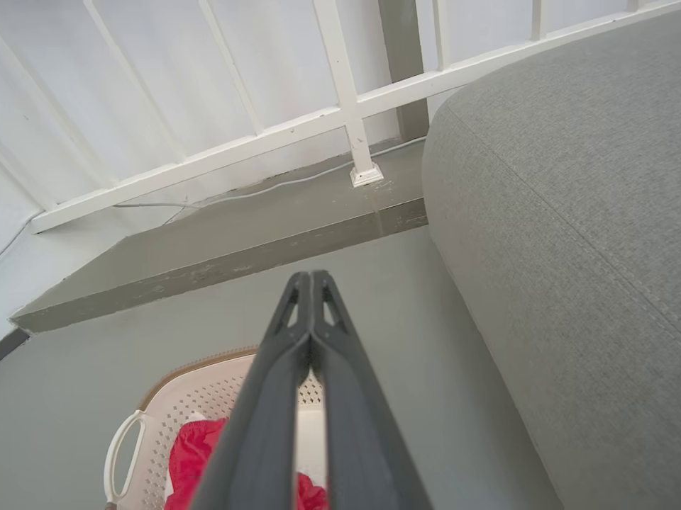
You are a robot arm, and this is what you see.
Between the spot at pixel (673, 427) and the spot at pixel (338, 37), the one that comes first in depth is the spot at pixel (673, 427).
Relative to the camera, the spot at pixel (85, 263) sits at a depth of 91 cm.
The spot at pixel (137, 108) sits 88 cm from the camera.
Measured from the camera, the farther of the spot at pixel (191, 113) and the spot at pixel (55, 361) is the spot at pixel (191, 113).
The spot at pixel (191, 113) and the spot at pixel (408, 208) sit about 65 cm from each other.
